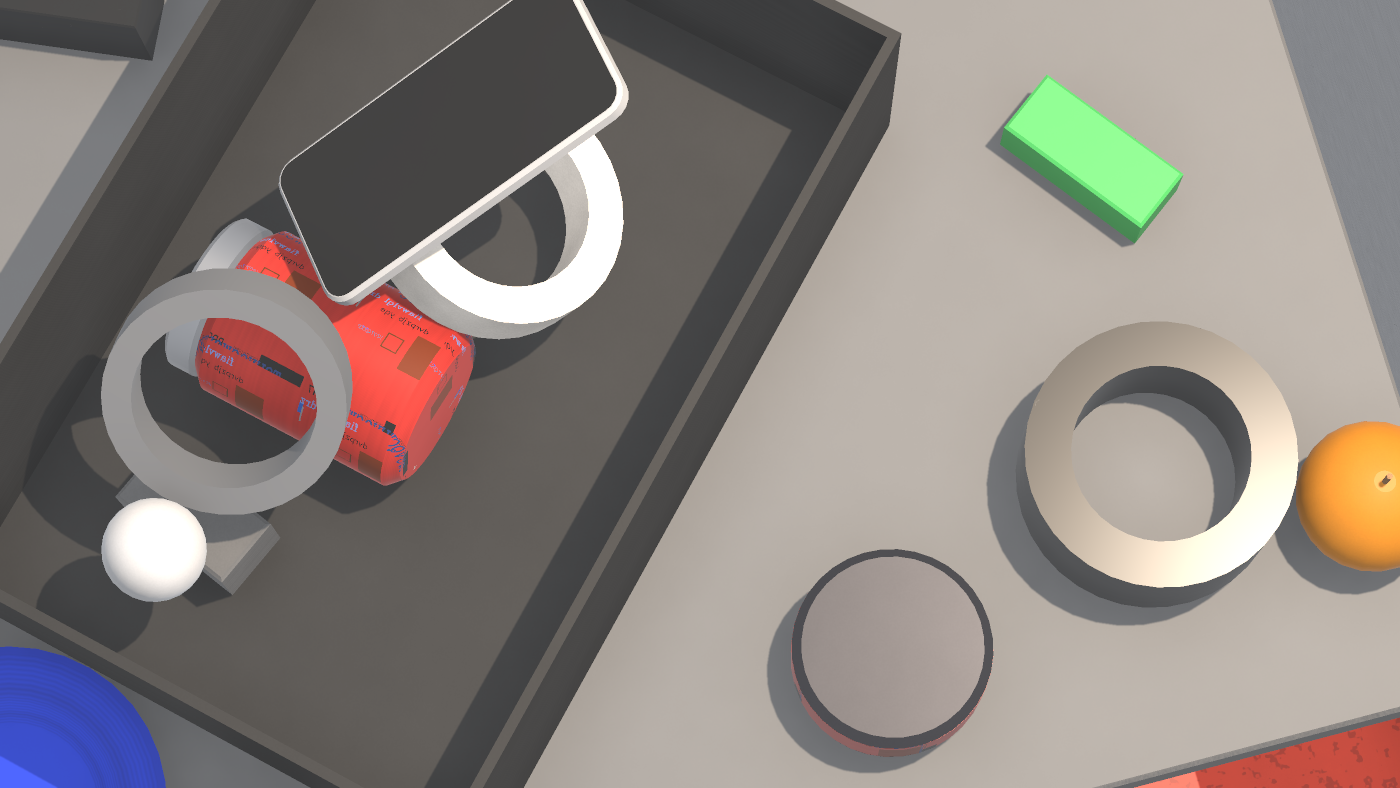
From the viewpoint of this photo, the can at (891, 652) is 4.6ft away.
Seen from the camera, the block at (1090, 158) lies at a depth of 4.8ft.
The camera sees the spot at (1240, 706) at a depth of 4.7ft.
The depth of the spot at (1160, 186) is 4.7ft.
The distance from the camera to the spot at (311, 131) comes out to 4.9ft.
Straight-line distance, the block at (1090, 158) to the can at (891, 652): 0.8ft.
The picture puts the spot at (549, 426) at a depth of 4.8ft.
